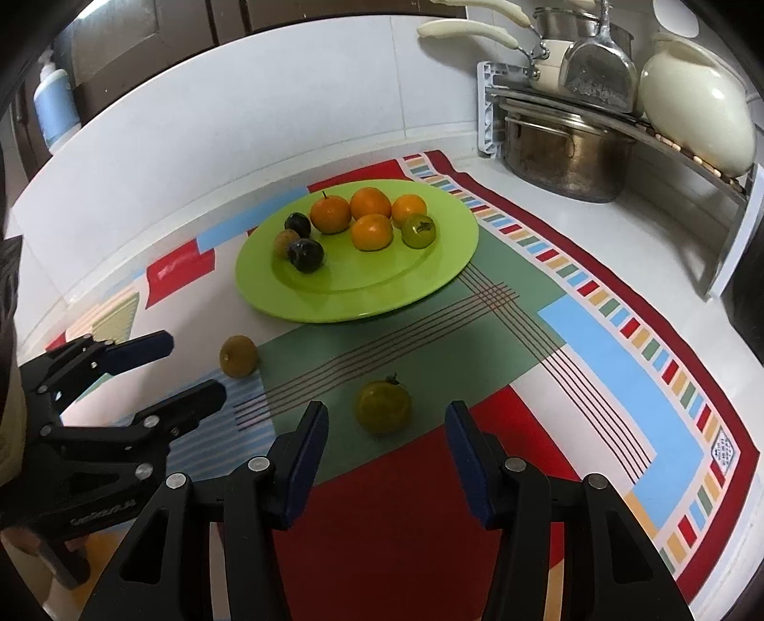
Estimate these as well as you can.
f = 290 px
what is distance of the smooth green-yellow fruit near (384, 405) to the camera ~13.8 cm.
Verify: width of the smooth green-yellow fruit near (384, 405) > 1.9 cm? Yep.
